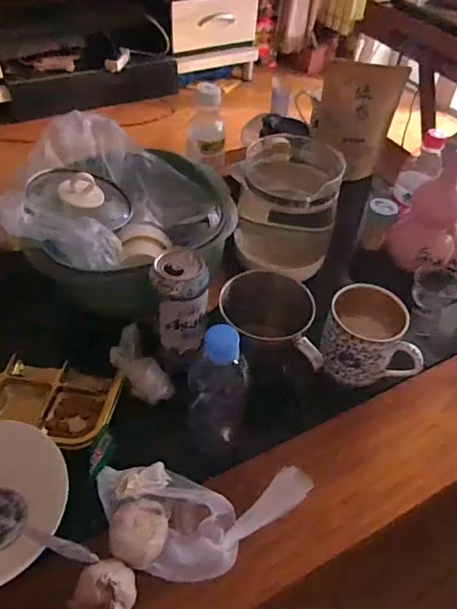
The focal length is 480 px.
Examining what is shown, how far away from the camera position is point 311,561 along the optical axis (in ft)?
1.589

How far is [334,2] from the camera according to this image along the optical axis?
6.894ft

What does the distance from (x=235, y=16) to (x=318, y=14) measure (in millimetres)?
393

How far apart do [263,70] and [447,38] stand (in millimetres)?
1419

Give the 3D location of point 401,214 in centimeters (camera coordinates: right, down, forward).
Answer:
(26.9, -13.9, 74.4)

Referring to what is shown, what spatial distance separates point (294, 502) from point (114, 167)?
0.504m

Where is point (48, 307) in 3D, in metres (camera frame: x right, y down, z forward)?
(-0.325, 0.005, 0.866)

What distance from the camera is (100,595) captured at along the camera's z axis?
1.366 feet

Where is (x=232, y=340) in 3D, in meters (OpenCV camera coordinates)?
(0.003, 0.033, 0.439)

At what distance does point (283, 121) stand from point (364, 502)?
594 mm

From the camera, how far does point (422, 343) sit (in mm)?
742

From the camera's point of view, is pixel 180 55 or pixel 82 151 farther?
pixel 180 55

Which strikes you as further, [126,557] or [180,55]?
[180,55]

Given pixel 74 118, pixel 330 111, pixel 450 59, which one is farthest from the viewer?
pixel 450 59

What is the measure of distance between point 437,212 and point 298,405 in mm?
353

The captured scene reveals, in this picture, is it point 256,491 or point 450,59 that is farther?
point 450,59

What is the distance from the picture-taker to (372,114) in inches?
34.75

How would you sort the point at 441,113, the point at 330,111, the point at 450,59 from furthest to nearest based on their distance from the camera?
the point at 441,113, the point at 450,59, the point at 330,111

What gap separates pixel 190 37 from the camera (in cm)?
195.0

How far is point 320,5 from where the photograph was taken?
83.50 inches

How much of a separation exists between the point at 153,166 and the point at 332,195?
0.250 meters

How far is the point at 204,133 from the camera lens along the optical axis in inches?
30.34

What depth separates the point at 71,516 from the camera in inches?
19.33
